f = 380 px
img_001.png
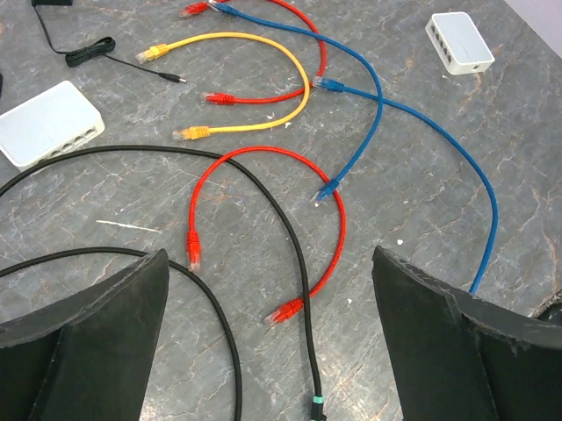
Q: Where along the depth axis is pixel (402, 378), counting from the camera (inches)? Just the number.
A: 4.6
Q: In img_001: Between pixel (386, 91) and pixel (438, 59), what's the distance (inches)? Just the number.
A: 4.7
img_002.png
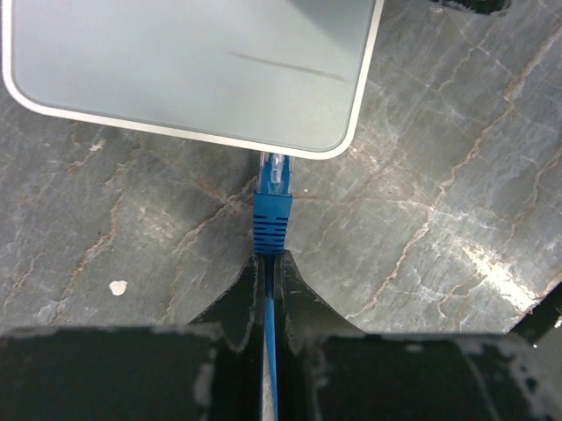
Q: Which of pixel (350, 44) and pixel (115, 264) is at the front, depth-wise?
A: pixel (350, 44)
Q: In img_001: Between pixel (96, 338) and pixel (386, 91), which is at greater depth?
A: pixel (386, 91)
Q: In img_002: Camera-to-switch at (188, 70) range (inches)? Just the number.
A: 4.5
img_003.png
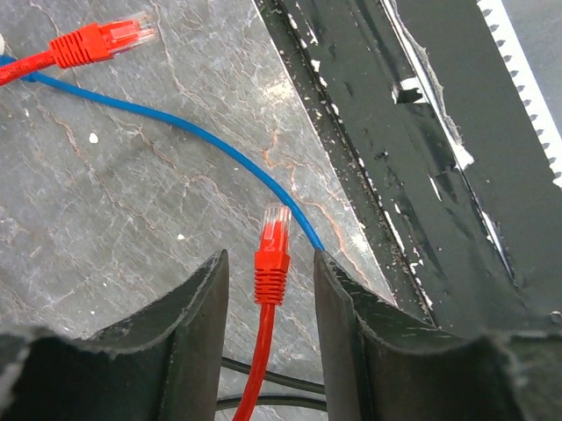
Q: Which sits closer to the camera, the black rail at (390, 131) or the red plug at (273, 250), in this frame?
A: red plug
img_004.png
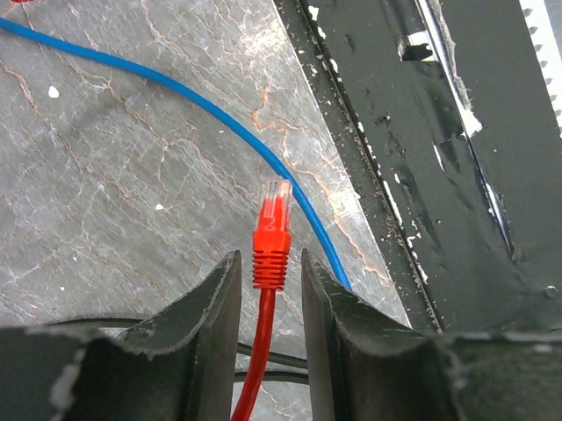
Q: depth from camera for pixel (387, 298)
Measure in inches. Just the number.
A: 10.8
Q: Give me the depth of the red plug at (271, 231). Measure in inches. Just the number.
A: 5.5
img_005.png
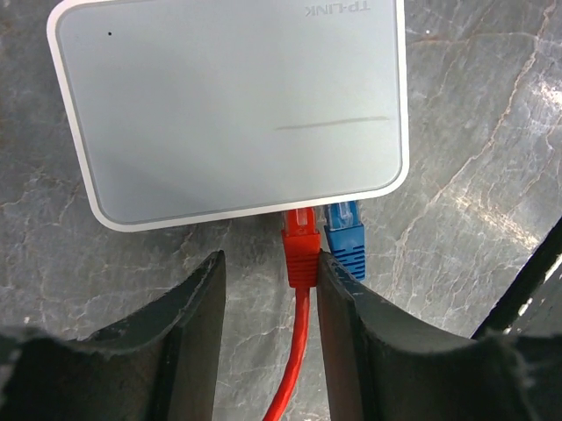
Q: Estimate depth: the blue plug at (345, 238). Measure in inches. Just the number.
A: 5.7
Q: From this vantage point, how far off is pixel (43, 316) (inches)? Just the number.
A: 5.8
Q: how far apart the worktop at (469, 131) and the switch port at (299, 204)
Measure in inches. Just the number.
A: 3.8
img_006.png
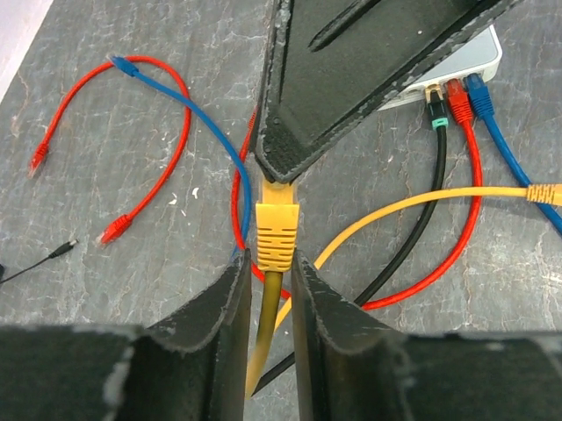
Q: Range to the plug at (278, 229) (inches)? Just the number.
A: 4.6
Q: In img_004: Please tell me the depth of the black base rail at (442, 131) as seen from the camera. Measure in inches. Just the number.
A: 9.6
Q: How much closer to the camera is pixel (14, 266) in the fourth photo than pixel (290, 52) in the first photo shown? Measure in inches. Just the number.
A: 10.8
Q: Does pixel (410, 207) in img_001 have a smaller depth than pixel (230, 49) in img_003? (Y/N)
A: N
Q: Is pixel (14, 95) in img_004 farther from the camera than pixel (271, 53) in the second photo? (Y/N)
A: Y
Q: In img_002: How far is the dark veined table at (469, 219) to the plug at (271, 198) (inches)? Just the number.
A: 3.5
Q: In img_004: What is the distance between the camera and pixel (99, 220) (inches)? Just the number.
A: 10.2
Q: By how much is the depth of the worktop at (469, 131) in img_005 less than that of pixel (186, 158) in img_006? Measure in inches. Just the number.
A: 8.1
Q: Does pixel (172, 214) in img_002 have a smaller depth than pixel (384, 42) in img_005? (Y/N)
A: N
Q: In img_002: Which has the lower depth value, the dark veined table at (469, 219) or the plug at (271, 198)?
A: plug
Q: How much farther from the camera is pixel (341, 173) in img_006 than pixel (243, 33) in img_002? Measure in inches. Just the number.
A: 8.1
